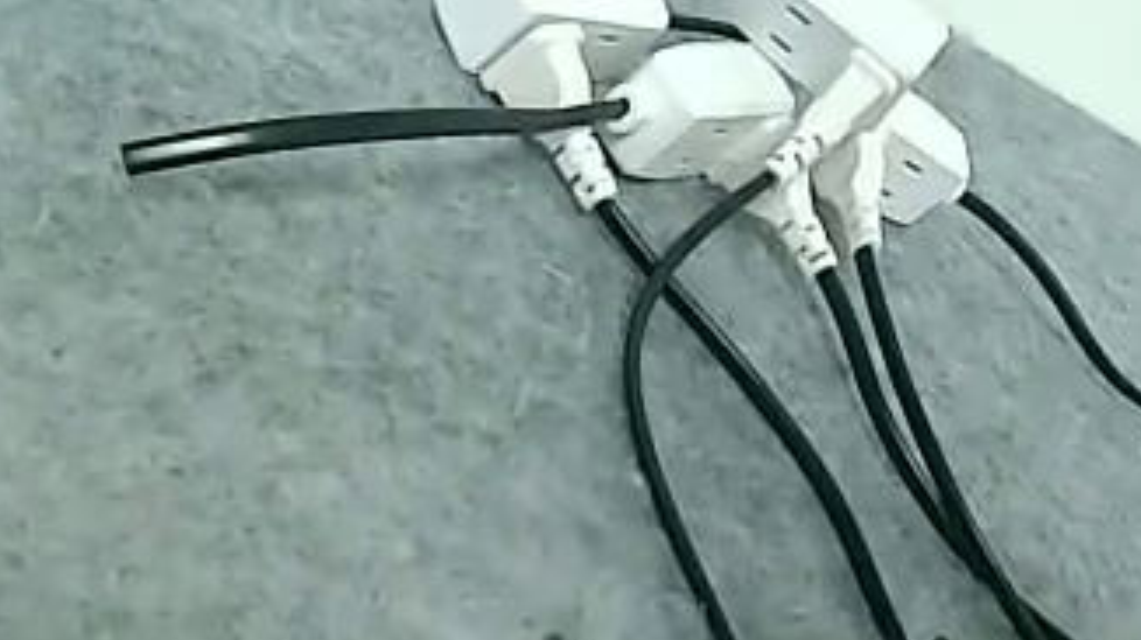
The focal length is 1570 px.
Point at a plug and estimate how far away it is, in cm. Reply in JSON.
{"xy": [712, 103], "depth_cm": 36.4}
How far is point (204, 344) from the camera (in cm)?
26.2
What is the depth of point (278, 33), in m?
0.320
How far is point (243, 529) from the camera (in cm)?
24.7
